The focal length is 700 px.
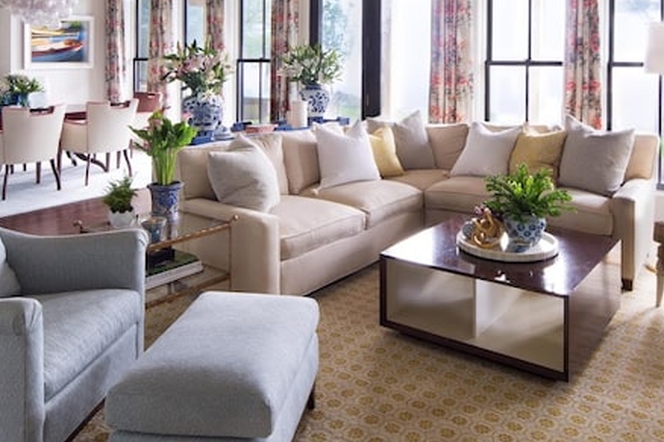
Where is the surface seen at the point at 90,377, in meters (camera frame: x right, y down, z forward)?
(-0.85, 0.55, 2.55)

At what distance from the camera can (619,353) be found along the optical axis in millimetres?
3489

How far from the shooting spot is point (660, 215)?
19.4 ft

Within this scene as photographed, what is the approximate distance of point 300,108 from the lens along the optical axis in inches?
270

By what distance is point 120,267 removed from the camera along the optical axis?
2.89 m

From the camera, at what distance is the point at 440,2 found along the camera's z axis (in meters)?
6.83

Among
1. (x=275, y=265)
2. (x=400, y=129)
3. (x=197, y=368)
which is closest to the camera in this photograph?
(x=197, y=368)

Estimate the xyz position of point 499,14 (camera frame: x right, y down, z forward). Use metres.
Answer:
(1.67, -2.06, 6.80)

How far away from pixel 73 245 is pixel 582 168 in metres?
3.52

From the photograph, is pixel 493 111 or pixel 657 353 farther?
pixel 493 111

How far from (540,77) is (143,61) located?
6.51 m

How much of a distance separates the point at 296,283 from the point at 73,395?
1841mm

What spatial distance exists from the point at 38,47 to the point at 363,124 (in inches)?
266

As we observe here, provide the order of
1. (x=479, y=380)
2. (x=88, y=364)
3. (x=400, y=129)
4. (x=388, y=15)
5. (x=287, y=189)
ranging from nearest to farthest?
1. (x=88, y=364)
2. (x=479, y=380)
3. (x=287, y=189)
4. (x=400, y=129)
5. (x=388, y=15)

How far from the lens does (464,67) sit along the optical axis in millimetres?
6788

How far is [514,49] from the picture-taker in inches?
265

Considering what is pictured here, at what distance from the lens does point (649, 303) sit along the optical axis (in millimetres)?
4184

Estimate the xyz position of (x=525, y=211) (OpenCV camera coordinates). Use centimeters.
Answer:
(100, -5, 358)

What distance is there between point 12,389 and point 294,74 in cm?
581

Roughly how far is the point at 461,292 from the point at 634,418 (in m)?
1.22

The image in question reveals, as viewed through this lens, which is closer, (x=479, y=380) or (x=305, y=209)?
(x=479, y=380)

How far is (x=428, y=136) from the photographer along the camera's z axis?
6066 millimetres

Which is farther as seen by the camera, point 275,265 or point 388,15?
point 388,15
